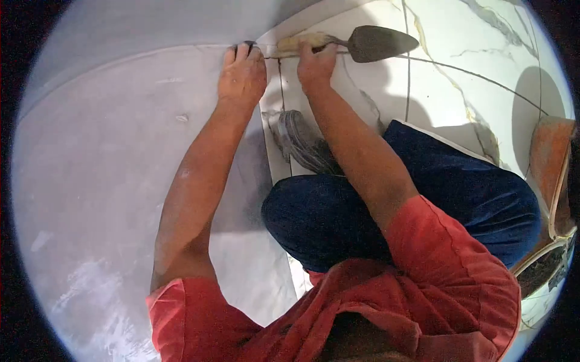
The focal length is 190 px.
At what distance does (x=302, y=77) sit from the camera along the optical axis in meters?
0.32

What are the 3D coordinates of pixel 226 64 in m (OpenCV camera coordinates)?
(-0.123, -0.199, 0.262)

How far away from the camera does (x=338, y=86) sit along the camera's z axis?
38.1cm

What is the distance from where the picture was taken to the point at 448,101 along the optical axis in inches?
10.52

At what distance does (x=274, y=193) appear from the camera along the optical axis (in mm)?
373

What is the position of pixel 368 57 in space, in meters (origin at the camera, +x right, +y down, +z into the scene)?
(0.123, -0.210, 0.254)

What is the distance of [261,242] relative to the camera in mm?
498

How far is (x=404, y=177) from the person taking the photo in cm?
26.0

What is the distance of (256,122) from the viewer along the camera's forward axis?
39.9 centimetres

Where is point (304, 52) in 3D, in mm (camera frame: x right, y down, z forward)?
(14, -248, 304)

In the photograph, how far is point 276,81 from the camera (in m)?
0.42

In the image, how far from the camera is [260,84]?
0.989ft

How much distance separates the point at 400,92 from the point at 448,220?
0.28 meters

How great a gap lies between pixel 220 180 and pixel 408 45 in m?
0.36

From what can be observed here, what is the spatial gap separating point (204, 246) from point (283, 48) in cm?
43.1
